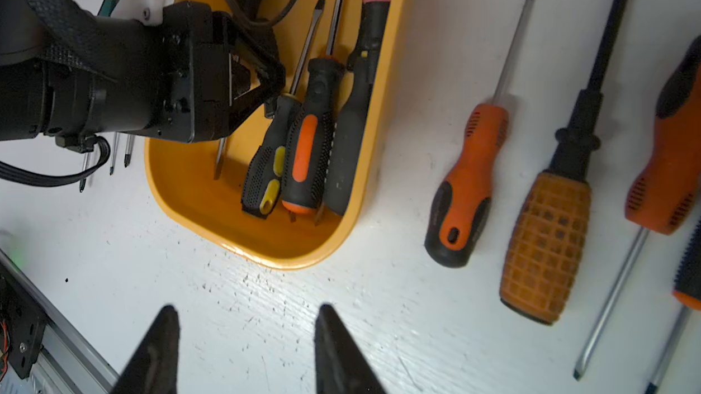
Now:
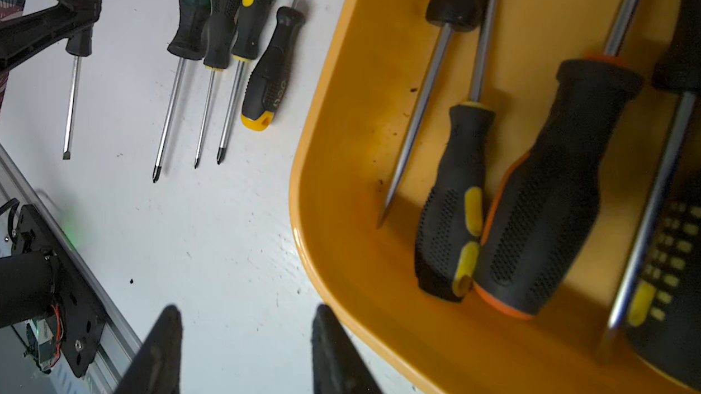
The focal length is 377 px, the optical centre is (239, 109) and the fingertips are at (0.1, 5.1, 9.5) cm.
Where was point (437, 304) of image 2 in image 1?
[253, 218]
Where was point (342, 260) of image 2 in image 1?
[189, 200]
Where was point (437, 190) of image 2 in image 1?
[261, 148]
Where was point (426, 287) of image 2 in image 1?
[246, 210]
